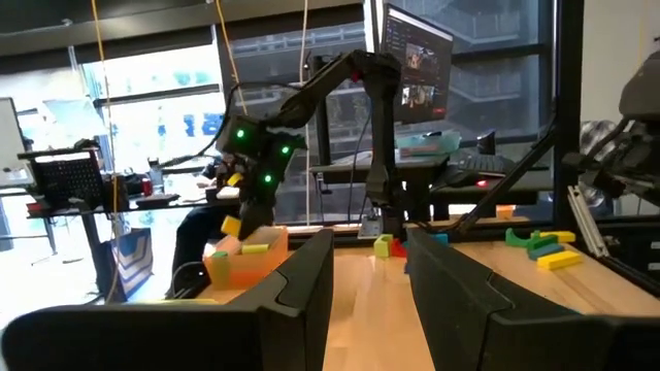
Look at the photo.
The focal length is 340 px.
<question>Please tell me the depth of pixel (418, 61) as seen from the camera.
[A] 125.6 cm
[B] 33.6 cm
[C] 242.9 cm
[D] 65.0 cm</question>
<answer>[A]</answer>
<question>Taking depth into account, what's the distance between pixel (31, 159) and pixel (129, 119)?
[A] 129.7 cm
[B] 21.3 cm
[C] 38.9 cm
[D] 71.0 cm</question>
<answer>[A]</answer>
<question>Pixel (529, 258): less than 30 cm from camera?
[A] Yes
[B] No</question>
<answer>[B]</answer>
